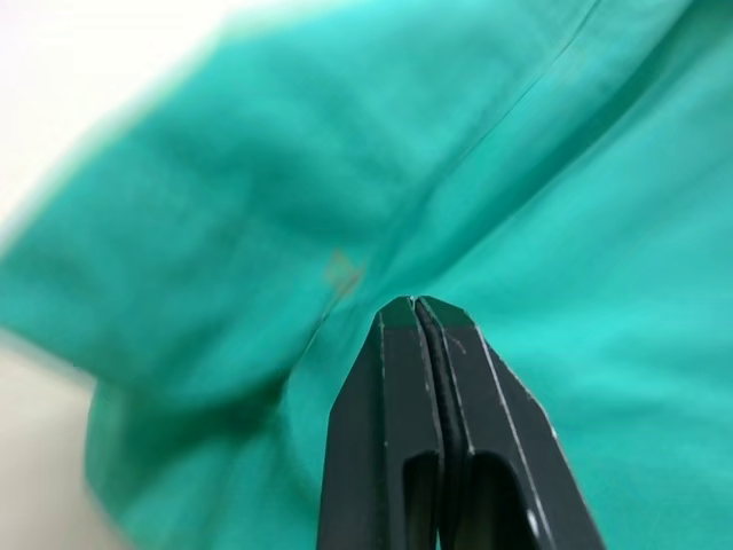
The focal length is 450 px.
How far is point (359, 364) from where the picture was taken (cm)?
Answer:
7.0cm.
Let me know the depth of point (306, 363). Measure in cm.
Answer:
9.7cm.
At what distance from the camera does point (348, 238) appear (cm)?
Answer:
9.7cm.
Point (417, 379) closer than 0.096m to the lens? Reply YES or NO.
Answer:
YES.
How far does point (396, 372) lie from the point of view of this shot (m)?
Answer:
0.066m.
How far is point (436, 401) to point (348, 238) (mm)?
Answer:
44mm.
